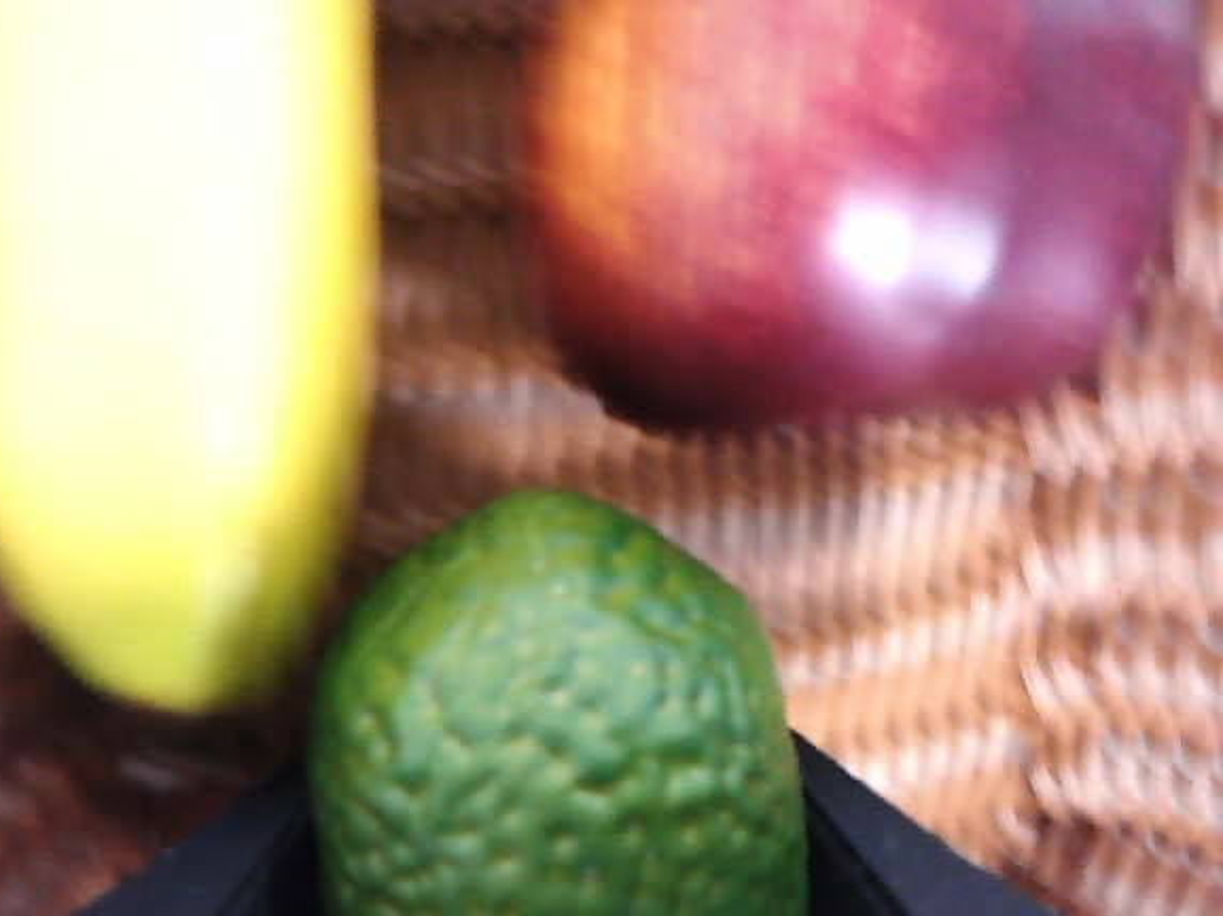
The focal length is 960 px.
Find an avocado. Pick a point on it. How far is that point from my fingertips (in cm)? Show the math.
Where the fingertips would meet: pixel (568, 741), depth ≈ 12.3 cm
Avocado: pixel (556, 806), depth ≈ 7.5 cm
Forward = object depth - fingertip depth = 7.5 - 12.3 = -4.8 cm
Right of the fingertips ≈ -0.1 cm
Down from the fingertips ≈ -0.7 cm
Distance = √(forward² + right² + down²) = √((-4.8)² + (-0.1)² + (-0.7)²) = 4.9 cm
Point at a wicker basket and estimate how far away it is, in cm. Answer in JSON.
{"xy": [927, 615], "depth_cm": 14.9}
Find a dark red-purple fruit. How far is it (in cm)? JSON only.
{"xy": [863, 213], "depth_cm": 8.1}
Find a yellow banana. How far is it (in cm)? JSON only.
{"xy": [145, 319], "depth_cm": 8.6}
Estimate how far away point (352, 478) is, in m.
0.108
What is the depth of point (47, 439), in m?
0.086
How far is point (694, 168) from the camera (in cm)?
8.1
